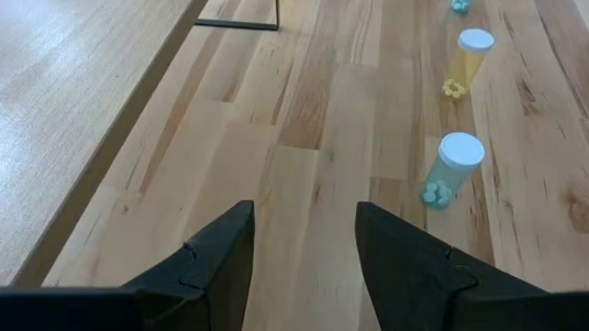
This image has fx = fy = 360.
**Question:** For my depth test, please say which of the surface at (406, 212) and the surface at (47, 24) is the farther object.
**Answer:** The surface at (406, 212).

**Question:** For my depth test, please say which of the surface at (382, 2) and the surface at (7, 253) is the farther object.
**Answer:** The surface at (382, 2).

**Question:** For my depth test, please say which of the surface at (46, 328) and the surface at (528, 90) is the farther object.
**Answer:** The surface at (528, 90).

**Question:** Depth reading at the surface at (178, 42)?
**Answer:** ~7.1 inches.

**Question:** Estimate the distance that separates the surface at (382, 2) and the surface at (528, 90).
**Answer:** ~7.8 inches.

